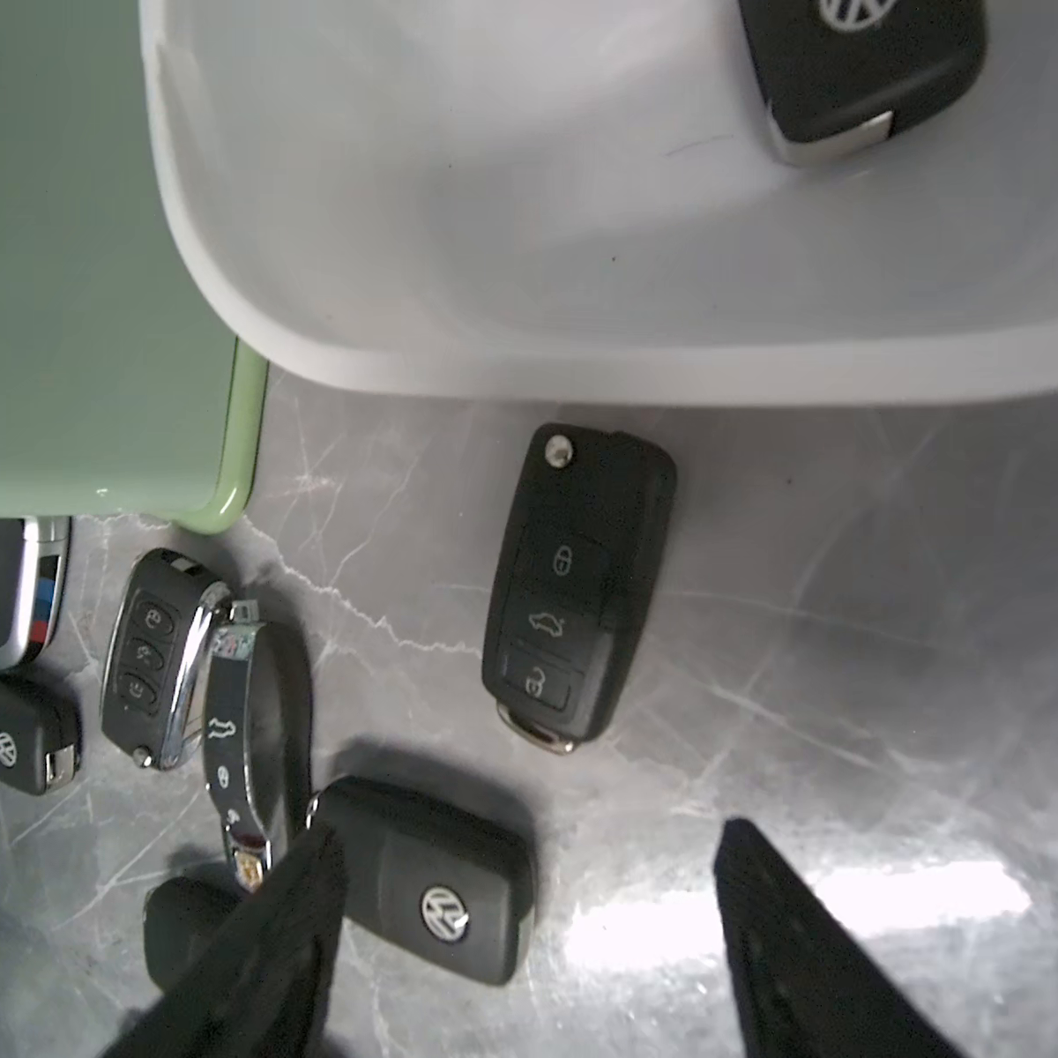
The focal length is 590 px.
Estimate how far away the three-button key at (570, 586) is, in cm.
12.2
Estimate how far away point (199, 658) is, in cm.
17.7
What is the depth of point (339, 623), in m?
0.171
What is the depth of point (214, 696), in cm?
16.8
